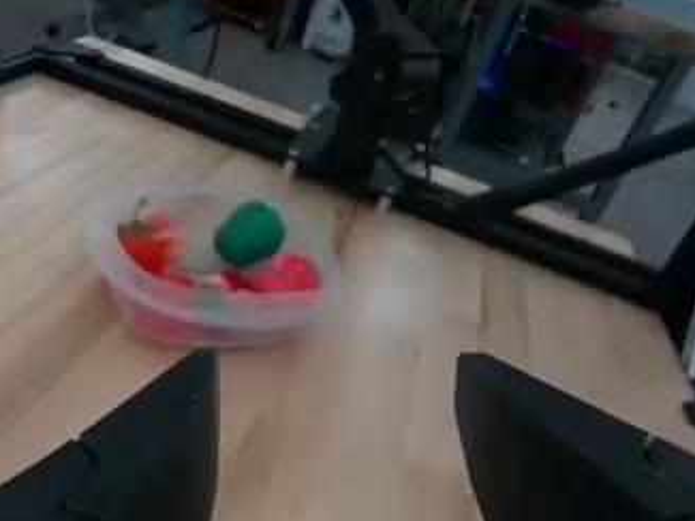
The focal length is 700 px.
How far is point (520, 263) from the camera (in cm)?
72.0
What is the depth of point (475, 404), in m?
0.098
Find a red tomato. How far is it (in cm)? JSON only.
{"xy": [287, 274], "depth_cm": 46.9}
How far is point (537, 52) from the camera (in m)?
3.255
